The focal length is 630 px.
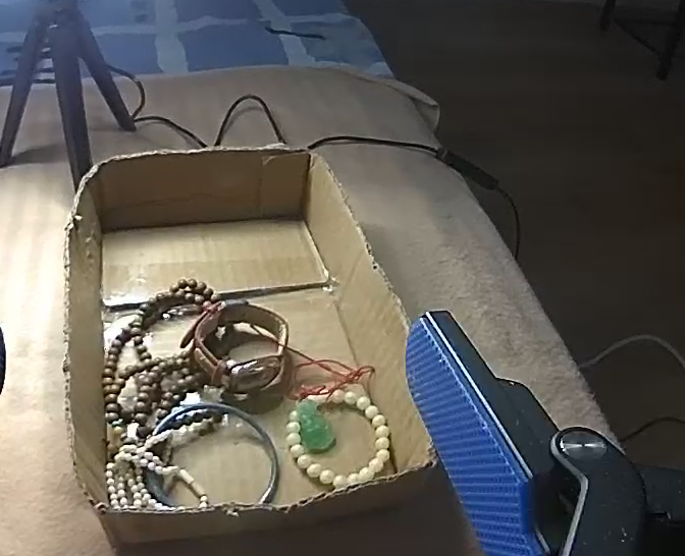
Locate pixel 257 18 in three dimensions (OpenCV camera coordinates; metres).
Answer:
(-0.110, -0.354, 0.803)

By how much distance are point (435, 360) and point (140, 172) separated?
0.36m

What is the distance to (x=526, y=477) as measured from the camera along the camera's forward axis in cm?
8.4

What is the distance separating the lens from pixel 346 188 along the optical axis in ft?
1.74

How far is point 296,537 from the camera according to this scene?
12.47 inches

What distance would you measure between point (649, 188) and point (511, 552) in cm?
131.4

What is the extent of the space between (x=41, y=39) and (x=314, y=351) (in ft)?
1.02

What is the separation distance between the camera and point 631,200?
1177 millimetres

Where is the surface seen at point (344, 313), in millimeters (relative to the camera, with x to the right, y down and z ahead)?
(1, 23, 418)

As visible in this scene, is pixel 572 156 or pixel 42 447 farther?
pixel 572 156

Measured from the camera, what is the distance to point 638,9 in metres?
1.87

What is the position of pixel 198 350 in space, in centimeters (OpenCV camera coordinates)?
(-8.2, 4.4, 35.8)

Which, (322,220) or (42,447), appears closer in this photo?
(42,447)

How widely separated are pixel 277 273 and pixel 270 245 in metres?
0.03

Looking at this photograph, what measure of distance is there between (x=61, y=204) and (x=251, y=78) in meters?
0.27

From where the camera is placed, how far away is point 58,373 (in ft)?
1.18

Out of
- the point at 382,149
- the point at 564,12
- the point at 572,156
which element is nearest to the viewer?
the point at 382,149

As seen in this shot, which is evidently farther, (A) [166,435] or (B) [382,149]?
(B) [382,149]

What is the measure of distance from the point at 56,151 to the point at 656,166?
124.3 cm

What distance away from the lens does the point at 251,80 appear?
644mm

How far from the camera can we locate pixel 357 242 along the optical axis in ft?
1.31

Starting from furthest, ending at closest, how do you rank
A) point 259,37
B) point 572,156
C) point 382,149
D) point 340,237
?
point 572,156 → point 259,37 → point 382,149 → point 340,237

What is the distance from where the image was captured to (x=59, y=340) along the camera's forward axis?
378 mm
